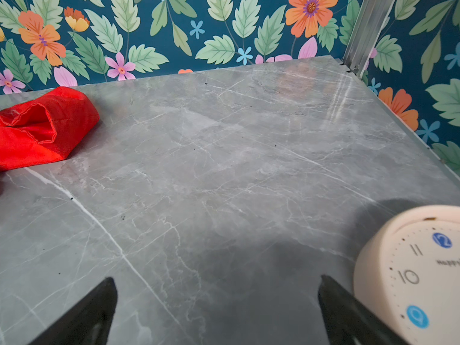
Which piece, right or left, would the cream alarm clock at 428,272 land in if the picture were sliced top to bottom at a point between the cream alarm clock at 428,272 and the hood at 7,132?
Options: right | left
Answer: right
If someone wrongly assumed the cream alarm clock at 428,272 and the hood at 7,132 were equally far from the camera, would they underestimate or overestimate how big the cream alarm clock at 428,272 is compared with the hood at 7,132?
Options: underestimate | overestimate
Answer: overestimate
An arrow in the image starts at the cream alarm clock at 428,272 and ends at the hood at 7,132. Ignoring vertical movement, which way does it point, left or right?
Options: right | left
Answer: left
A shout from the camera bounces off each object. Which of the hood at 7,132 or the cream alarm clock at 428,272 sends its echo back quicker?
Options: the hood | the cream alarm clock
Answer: the cream alarm clock
